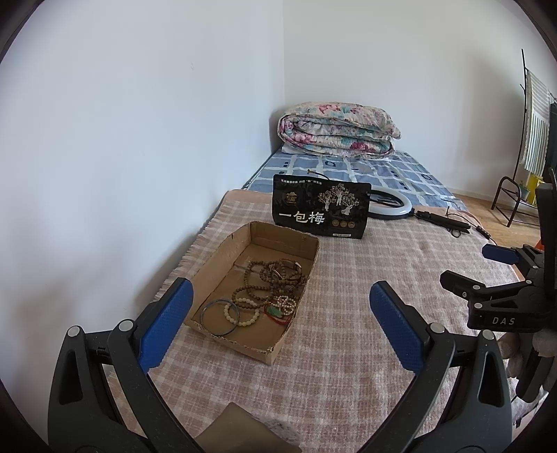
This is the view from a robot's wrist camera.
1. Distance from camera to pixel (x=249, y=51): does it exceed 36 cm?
yes
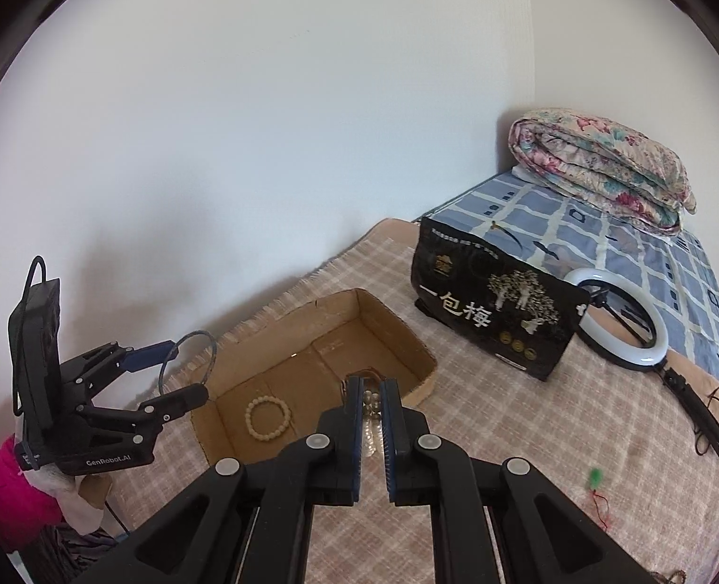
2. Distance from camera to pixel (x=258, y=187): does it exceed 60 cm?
no
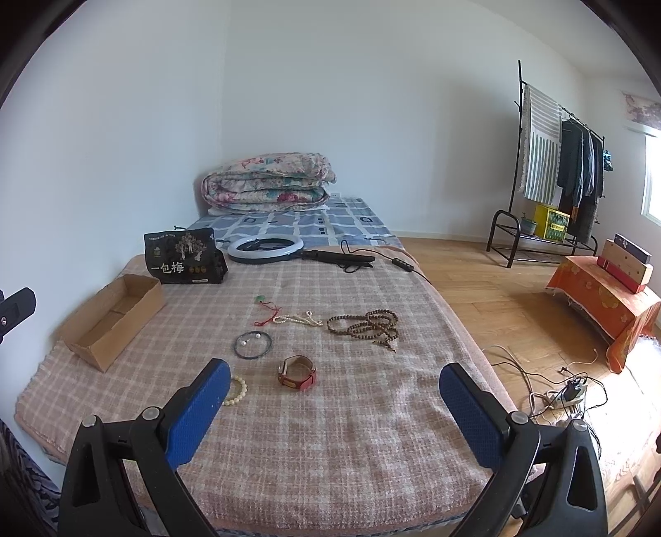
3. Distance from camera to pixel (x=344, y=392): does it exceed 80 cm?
no
